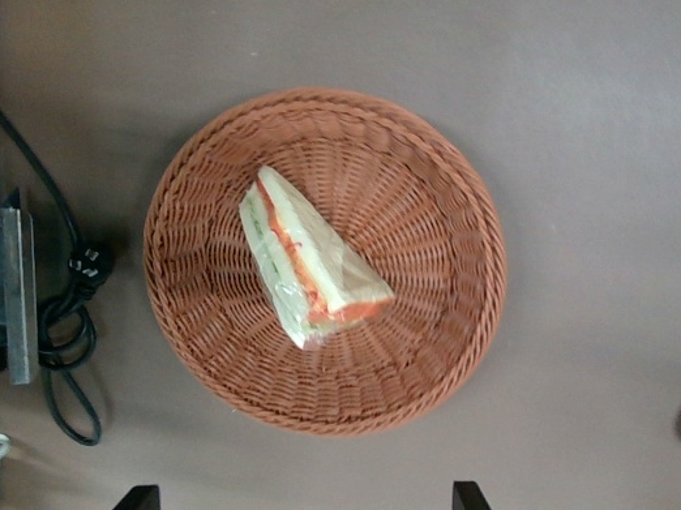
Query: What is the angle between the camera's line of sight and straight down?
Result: 17 degrees
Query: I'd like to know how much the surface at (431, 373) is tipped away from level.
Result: 61 degrees
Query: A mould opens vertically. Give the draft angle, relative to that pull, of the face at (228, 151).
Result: 29 degrees
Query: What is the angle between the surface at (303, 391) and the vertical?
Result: 34 degrees
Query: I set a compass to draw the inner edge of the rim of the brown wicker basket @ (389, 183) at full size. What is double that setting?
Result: 27.3 centimeters
